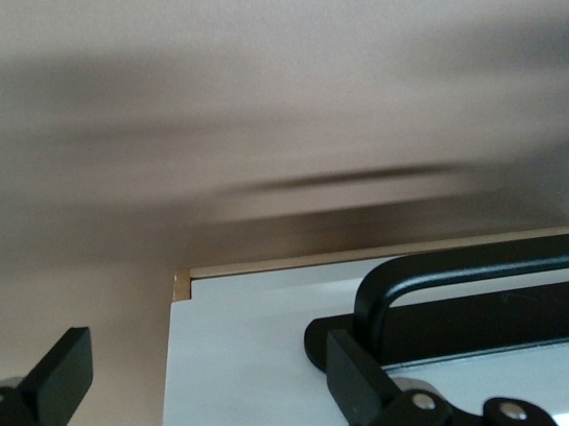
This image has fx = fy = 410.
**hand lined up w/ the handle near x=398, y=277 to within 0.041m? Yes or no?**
no

